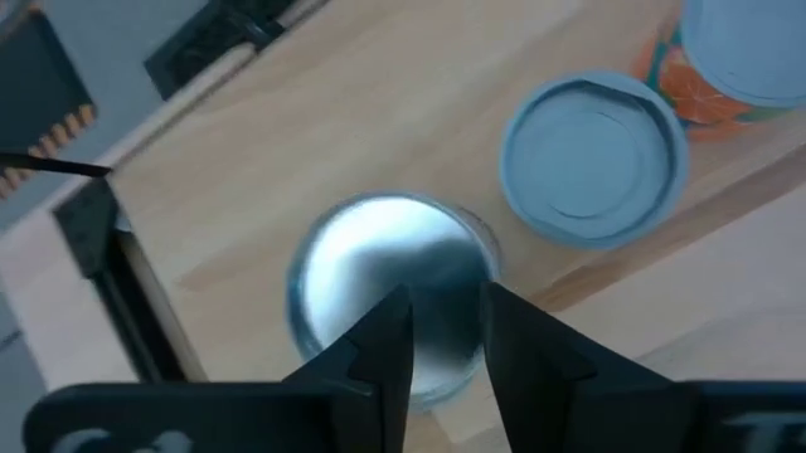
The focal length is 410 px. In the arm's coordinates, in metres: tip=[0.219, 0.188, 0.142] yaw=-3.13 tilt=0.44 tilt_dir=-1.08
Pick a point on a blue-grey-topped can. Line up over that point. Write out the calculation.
Blue-grey-topped can: at (595, 152)
Spot straight below the gripper: (448, 297)
Gap right in the picture ≈ 0.051 m
Gap up in the picture ≈ 0.049 m
Picture right, in the arm's axes = (cos(yaw), sin(yaw)) = (cos(-3.13), sin(-3.13)) = (-1.000, -0.012)
Picture up, in the arm's axes = (-sin(yaw), cos(yaw)) = (0.012, -1.000)
Move = gap right × picture right + gap up × picture up = 0.051 × (-1.000, -0.012) + 0.049 × (0.012, -1.000) = (-0.050, -0.050) m
New position = tip + move = (0.219, 0.188) + (-0.050, -0.050) = (0.169, 0.138) m
Distance to move = √((-0.050)² + (-0.050)²) = 0.071 m
Already lined up (within 0.02 m)? 0.071 ≥ 0.02, so no
